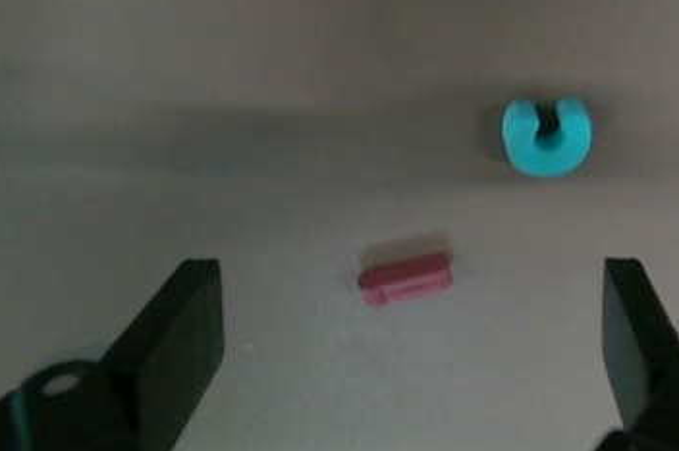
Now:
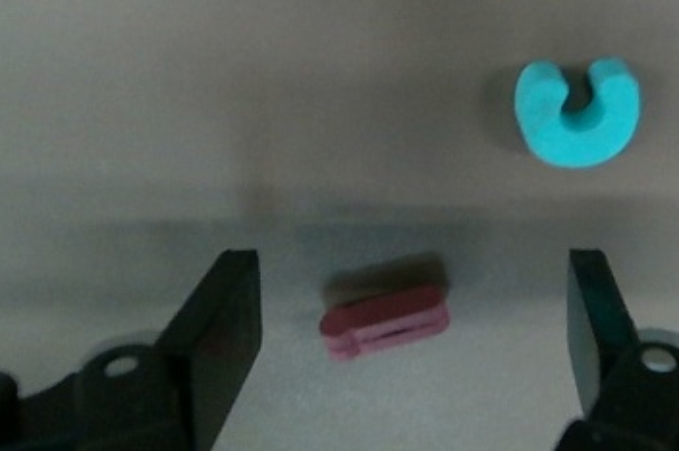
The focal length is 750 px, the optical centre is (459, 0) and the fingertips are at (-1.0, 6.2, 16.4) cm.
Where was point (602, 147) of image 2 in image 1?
[564, 163]
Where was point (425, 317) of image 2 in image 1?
[434, 277]
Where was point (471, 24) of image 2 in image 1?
[471, 72]
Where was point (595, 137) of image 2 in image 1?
[559, 156]
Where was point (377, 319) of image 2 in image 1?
[399, 278]
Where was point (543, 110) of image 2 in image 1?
[522, 136]
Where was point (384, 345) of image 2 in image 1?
[404, 297]
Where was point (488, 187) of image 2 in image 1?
[480, 186]
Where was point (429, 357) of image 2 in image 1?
[437, 306]
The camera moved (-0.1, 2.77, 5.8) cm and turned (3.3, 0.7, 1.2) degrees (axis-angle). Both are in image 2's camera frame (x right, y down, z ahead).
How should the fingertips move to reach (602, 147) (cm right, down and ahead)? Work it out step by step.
Same point in image 1: (564, 163)
Lens distortion: small
Without the rotation = (564, 163) rotated by (-3.3, -0.7, -1.2) degrees = (560, 206)
Disparity in y = 206 - 147 = 59 px
Pixels from centre = 206 - 0 = 206 px
Depth = (focal length * move down - pixels from centre * move ahead) / disparity = (750 * 2.77 - 206 * 5.8) / 59 = (2077.5 - 1194.8) / 59 = 882.7 / 59 = 15.0 cm
Right of the camera = (x - centre x) * depth / focal length = (602 - 459) * 15.0 / 750 = 2.9 cm
Down from the camera = (y - centre y) * depth / focal length = (147 - 0) * 15.0 / 750 = 2.9 cm
From the fingertips = (right, down, depth) - fingertips = (2.9, 2.9, 15.0) - (-1.0, 6.2, 16.4) = (3.9, -3.3, -1.4) cm
Would the fingertips close on that exact spot? no
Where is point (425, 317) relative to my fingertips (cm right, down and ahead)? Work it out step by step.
Same point in image 1: (434, 277)
Lens distortion: small
Without the rotation = (434, 277) rotated by (-3.3, -0.7, -1.2) degrees = (431, 328)
Disparity in y = 328 - 317 = 11 px
Pixels from centre = 328 - 0 = 328 px
Depth = (focal length * move down - pixels from centre * move ahead) / disparity = (750 * 2.77 - 328 * 5.8) / 11 = (2077.5 - 1902.4) / 11 = 175.1 / 11 = 15.9 cm
Right of the camera = (x - centre x) * depth / focal length = (425 - 459) * 15.9 / 750 = -0.7 cm
Down from the camera = (y - centre y) * depth / focal length = (317 - 0) * 15.9 / 750 = 6.7 cm
From the fingertips = (right, down, depth) - fingertips = (-0.7, 6.7, 15.9) - (-1.0, 6.2, 16.4) = (0.3, 0.5, -0.5) cm
Would the fingertips close on that exact spot? yes
